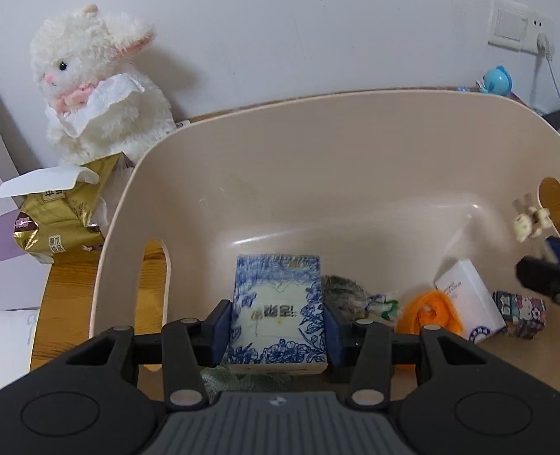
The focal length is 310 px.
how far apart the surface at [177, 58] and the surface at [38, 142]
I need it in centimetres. 28.5
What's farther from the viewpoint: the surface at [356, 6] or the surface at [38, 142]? surface at [38, 142]
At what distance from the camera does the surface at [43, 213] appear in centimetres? 25.7
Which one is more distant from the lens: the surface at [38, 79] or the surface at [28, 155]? surface at [28, 155]
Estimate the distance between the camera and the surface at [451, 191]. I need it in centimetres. 25.6
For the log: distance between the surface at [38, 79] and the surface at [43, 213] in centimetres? 15.4
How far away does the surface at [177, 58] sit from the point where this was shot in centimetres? 35.5
